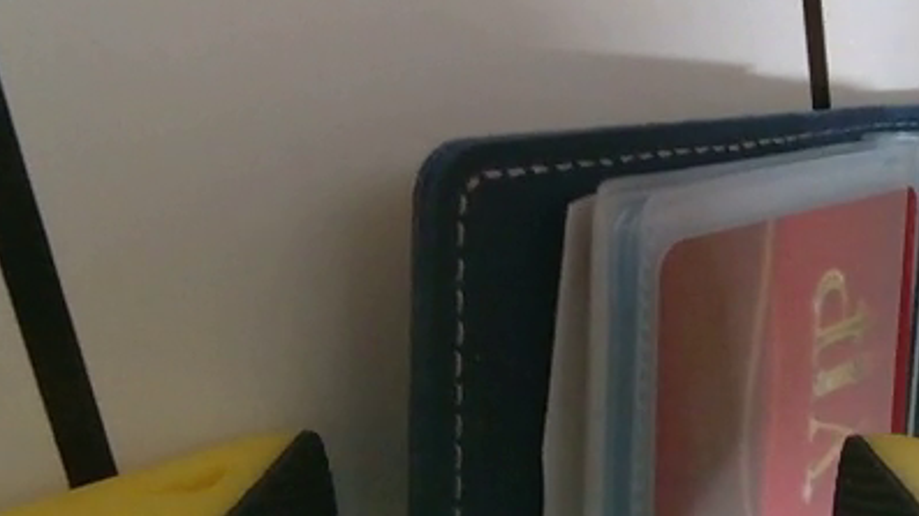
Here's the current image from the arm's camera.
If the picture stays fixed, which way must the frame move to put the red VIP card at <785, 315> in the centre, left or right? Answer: Right.
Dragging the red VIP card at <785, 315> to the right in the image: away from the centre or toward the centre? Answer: Away from the centre.
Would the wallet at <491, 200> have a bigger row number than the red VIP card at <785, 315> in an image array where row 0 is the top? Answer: No.
